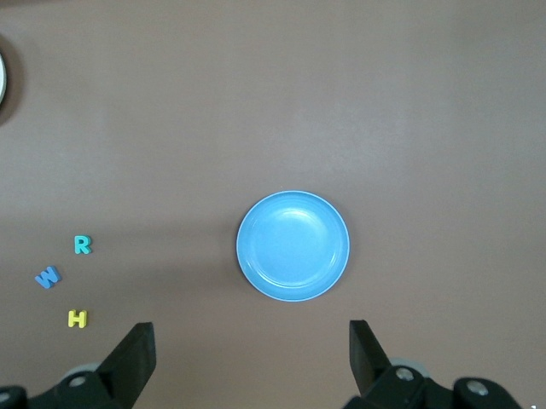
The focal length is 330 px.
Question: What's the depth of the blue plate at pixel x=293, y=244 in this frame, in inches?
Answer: 23.6 in

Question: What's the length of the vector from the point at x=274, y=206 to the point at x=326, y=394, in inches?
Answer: 14.6 in

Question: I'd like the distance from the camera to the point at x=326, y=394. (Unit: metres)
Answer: 0.623 m

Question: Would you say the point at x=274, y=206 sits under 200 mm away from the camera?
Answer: no

